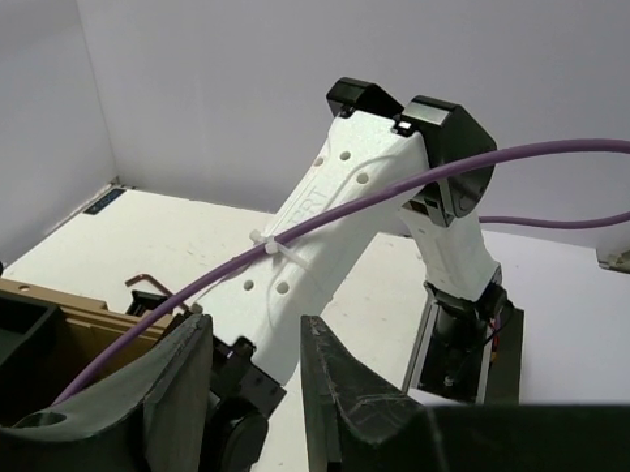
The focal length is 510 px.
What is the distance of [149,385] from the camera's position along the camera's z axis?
3.78 inches

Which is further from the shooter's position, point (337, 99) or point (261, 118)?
point (261, 118)

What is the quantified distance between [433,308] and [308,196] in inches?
19.13

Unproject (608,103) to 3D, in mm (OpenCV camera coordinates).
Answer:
(416, -187, 772)

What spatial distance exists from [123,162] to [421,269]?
0.703 metres

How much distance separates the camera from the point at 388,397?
88mm

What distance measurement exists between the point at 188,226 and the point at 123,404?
2.975ft

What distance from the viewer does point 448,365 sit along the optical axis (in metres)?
0.667

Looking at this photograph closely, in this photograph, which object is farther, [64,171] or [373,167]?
[64,171]

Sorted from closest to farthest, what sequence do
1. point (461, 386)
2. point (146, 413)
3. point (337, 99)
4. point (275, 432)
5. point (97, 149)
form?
point (146, 413) → point (337, 99) → point (275, 432) → point (461, 386) → point (97, 149)

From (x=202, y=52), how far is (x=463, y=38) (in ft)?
1.464

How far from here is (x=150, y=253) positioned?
88.8 centimetres

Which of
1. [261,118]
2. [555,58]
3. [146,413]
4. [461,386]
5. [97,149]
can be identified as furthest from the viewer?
[97,149]

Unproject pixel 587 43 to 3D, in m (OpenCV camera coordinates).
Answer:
(0.370, -0.261, 0.741)

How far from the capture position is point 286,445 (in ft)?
1.879

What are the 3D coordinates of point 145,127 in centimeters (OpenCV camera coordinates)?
(-35.6, -22.8, 106.2)

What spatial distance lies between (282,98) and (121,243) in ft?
1.286

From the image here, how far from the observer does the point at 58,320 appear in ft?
1.657

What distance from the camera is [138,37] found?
95.8 cm

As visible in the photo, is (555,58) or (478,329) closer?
(478,329)

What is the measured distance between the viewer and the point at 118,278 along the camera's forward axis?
83.0 centimetres

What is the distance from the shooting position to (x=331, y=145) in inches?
13.72

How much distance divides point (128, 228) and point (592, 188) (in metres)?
0.800
